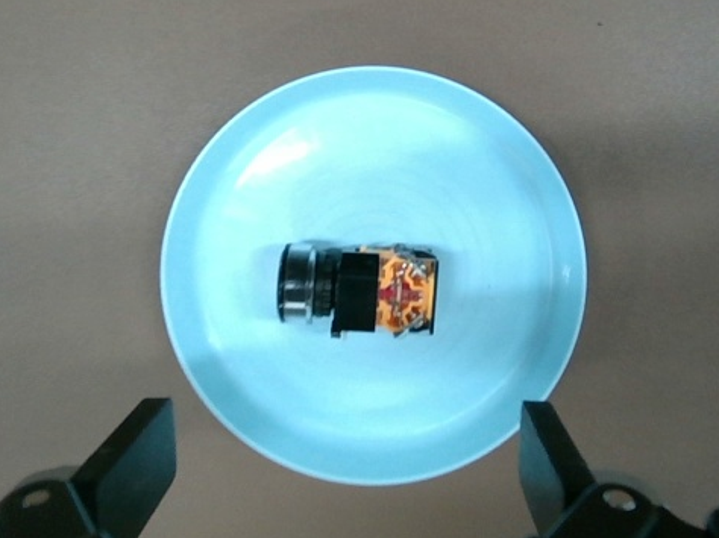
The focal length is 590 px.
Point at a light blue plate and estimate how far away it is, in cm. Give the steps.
Location: (351, 155)
Edge pixels: (161, 275), (584, 275)
Size in pixels = 584 - 161 = 423 px
Physical size ≈ 18.6 cm
Depth = focal length · physical size / size in pixels = 590 · 18.6 / 423 = 25.9 cm
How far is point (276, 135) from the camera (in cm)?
26.1
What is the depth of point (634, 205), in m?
0.27
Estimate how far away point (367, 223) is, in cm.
26.8
